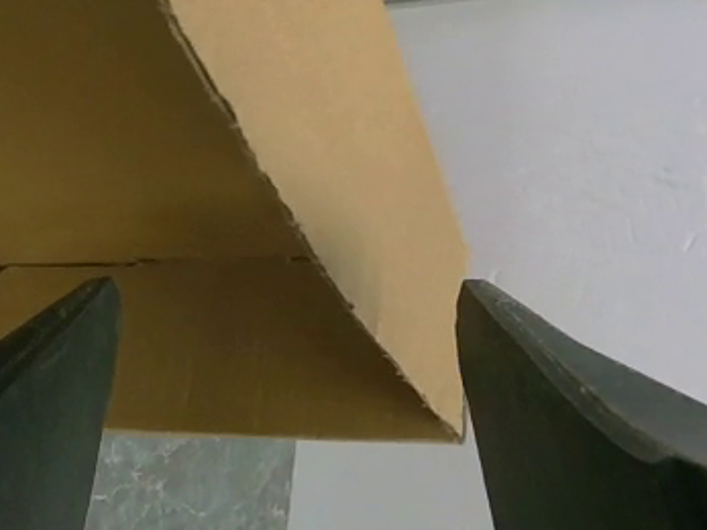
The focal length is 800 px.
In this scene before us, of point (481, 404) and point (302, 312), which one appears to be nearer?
point (481, 404)

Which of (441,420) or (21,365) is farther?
(441,420)

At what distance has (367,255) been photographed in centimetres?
15.6

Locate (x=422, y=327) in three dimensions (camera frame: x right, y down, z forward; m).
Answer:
(0.017, 0.015, 0.199)

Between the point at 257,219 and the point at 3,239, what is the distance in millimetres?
104

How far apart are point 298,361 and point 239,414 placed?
25 mm

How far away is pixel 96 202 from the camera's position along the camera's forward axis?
0.770ft

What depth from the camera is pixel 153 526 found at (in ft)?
1.365

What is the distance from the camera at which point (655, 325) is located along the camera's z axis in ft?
2.020

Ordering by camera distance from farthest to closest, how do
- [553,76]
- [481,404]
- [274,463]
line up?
[553,76], [274,463], [481,404]

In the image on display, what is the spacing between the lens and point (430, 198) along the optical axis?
20.0 cm

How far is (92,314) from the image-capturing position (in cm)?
12.6

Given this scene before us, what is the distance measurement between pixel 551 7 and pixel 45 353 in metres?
0.700

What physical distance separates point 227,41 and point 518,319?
2.26 inches

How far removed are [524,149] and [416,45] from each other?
15.1 cm

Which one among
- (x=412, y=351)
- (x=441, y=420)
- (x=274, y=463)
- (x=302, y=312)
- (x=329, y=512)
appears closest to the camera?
(x=412, y=351)

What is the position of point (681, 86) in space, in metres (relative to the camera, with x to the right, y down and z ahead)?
(0.271, -0.149, 0.667)

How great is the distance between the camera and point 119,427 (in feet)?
0.857

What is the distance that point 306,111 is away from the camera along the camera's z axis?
0.393ft

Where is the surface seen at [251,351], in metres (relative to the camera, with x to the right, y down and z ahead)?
(-0.033, 0.027, 0.257)

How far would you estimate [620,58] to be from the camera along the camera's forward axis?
2.258ft

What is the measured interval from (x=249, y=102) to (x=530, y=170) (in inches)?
23.71
